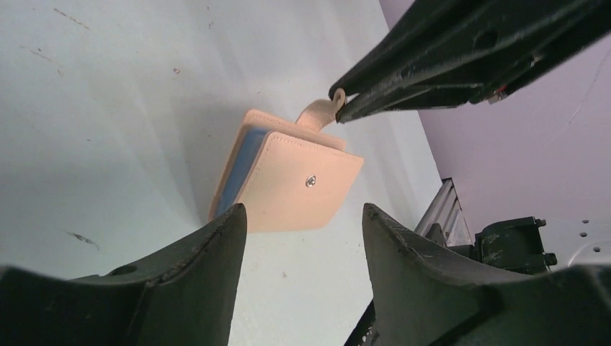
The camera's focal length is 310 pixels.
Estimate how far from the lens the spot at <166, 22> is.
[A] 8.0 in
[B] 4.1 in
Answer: [A] 8.0 in
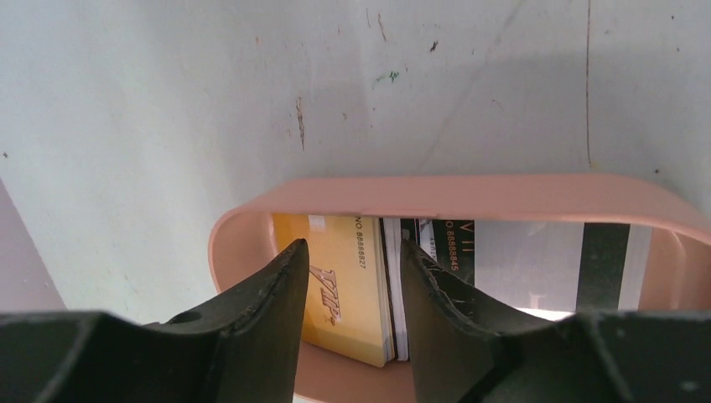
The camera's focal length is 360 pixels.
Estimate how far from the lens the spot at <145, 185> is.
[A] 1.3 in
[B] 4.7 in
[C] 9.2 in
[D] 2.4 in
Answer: [C] 9.2 in
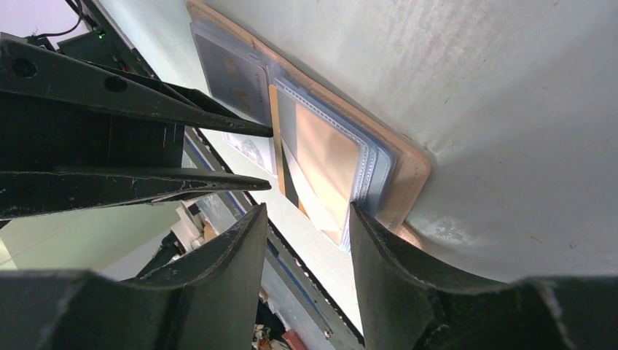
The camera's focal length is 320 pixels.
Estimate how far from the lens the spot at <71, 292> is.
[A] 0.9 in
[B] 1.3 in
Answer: [B] 1.3 in
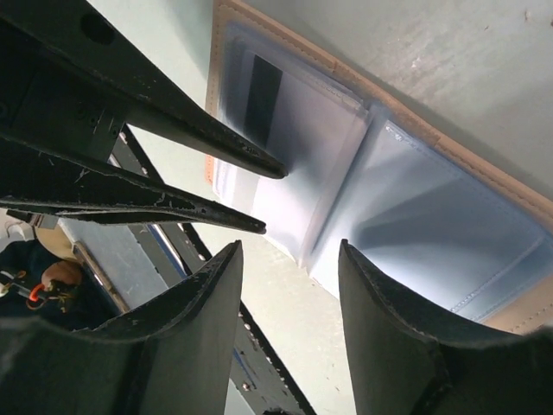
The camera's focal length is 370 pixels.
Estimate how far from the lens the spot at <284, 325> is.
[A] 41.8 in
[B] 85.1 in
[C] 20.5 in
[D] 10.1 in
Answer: [D] 10.1 in
